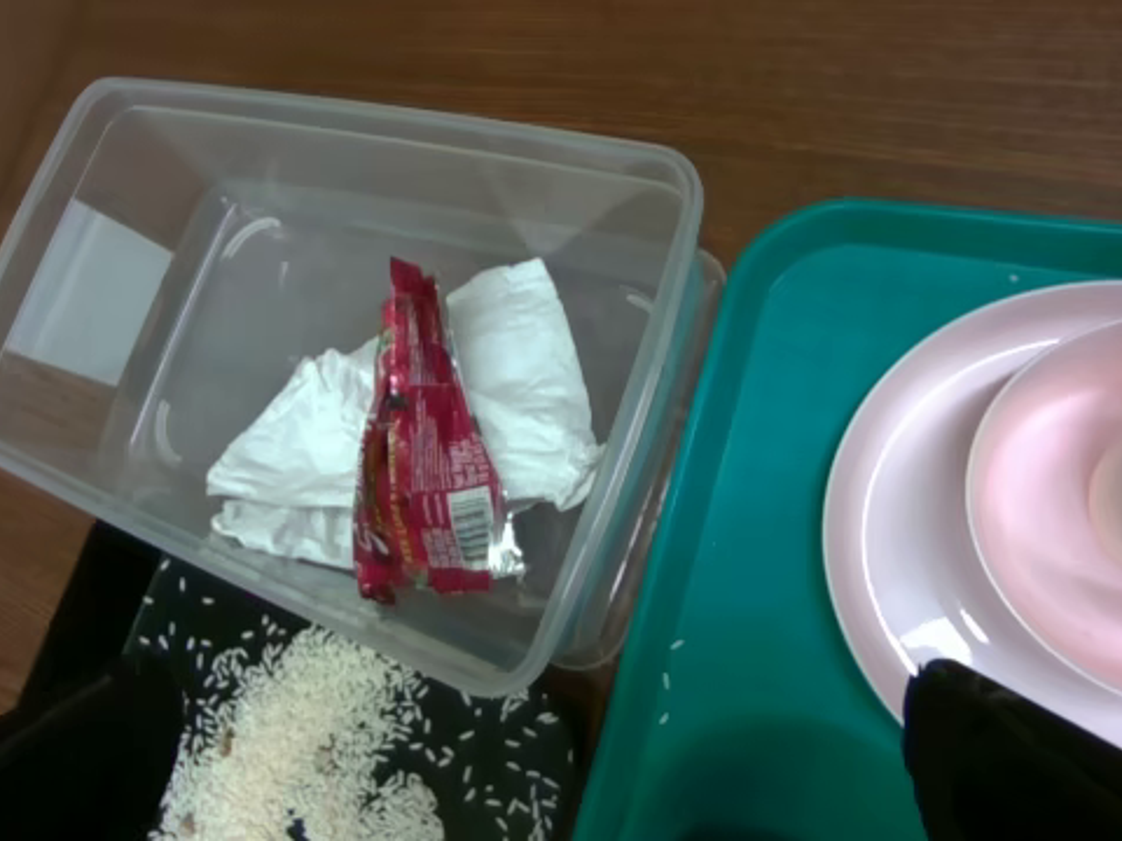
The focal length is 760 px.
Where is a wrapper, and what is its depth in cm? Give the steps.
Location: (424, 445)
Edges: (430, 276), (430, 587)
Span in pixels = 587 - 276 = 311 px
True span ≈ 12.4 cm
Depth = focal length * true span / span in pixels = 760 * 12.4 / 311 = 30.3 cm
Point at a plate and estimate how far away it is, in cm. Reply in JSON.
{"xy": [896, 564], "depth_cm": 28.0}
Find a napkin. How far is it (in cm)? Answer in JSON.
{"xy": [531, 374], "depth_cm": 33.1}
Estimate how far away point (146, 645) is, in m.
0.395
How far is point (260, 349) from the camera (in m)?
0.417
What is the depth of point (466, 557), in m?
0.293
